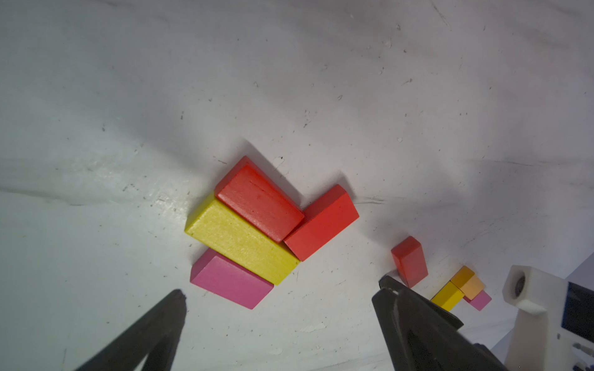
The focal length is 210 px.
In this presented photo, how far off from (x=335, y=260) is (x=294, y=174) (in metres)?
0.102

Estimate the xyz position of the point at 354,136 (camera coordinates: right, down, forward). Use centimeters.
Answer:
(4.4, -3.5, 16.2)

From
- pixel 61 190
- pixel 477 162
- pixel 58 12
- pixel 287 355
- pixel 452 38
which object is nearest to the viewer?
pixel 58 12

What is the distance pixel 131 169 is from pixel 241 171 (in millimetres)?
63

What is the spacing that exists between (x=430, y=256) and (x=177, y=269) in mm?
280

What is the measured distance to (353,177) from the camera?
17.8cm

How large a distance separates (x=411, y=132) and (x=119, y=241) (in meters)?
0.230

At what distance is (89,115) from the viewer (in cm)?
10.5

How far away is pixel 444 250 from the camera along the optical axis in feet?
0.898

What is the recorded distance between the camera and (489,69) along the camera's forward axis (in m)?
0.181

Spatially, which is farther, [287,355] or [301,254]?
[287,355]

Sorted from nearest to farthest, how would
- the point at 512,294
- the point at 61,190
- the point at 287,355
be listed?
the point at 61,190 < the point at 512,294 < the point at 287,355

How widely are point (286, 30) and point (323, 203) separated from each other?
0.111 m

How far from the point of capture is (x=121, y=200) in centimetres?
12.6

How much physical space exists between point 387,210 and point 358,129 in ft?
0.291

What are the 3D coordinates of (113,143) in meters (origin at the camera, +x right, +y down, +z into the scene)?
(-0.101, -0.021, 0.113)

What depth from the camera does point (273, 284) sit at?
179 millimetres

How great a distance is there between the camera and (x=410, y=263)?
0.231 metres

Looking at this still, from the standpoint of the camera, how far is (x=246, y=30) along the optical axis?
11.3 cm

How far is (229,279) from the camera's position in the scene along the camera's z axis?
158mm

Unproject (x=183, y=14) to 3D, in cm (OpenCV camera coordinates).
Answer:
(-5.6, -7.9, 10.2)

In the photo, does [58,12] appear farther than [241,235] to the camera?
No

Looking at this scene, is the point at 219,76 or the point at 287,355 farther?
the point at 287,355
